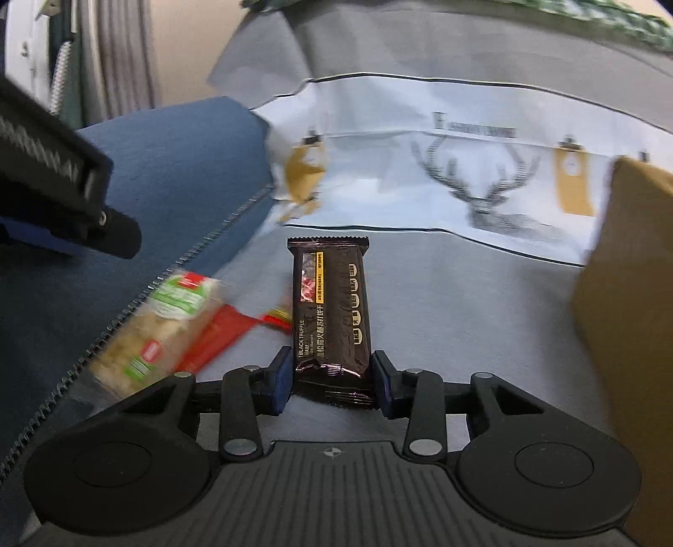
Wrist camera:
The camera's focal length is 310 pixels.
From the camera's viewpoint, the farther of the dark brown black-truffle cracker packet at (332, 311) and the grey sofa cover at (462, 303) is the grey sofa cover.
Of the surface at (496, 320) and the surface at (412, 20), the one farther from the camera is the surface at (412, 20).
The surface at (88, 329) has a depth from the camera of 6.0 inches.
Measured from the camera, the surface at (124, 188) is 6.9 inches away.
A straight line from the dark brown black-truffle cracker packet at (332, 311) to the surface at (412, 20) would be 18.3 inches long.
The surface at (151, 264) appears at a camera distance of 8.2 inches.
